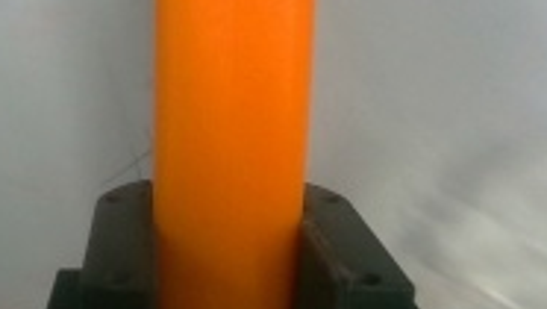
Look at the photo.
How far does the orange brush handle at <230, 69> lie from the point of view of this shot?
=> 86 mm
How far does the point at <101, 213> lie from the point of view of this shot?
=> 94 mm
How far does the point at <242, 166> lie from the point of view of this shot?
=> 88 mm
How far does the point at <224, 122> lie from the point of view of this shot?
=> 86 mm
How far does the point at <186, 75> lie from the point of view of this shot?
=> 86 mm
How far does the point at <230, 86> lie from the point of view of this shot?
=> 86 mm
